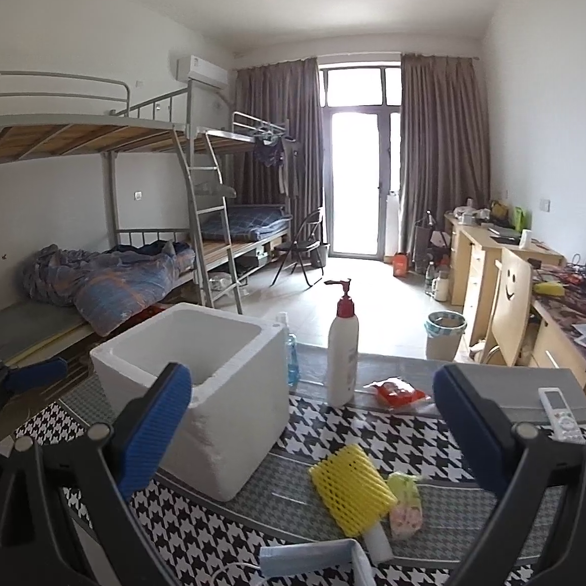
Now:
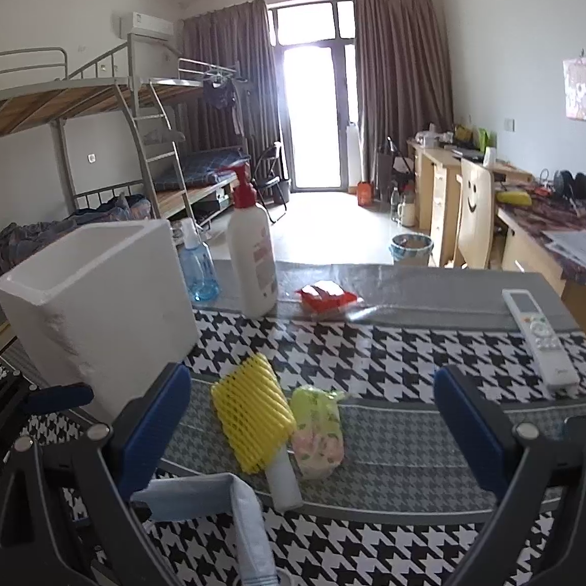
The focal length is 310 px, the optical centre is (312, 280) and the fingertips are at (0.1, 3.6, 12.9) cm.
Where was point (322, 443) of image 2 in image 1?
[409, 514]
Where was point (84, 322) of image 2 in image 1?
[221, 420]
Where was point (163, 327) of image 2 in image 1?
[270, 417]
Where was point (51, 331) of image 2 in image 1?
[194, 428]
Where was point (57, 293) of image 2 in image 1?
[205, 398]
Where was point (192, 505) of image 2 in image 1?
[312, 563]
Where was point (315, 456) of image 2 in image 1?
[406, 524]
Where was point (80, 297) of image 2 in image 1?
[221, 400]
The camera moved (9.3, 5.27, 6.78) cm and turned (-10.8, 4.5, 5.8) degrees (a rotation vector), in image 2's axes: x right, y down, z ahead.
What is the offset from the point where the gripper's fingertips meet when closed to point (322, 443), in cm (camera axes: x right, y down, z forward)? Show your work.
Same point in image 1: (409, 514)
Lens distortion: too large to triangulate
Estimated depth ≈ 21.6 cm
Right of the camera ≈ 0.8 cm
Down from the camera ≈ 12.7 cm
Offset = (right, down, depth) - fingertips = (0.8, 12.7, 21.6) - (0.1, 3.6, 12.9) = (0.7, 9.1, 8.7) cm
Between the fingers? no
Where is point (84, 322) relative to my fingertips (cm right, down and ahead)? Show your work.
Same point in image 1: (221, 420)
Lens distortion: too large to triangulate
Estimated depth ≈ 20.1 cm
Right of the camera ≈ -18.6 cm
Down from the camera ≈ 3.5 cm
Offset = (right, down, depth) - fingertips = (-18.6, 3.5, 20.1) - (0.1, 3.6, 12.9) = (-18.7, -0.1, 7.2) cm
Between the fingers? no
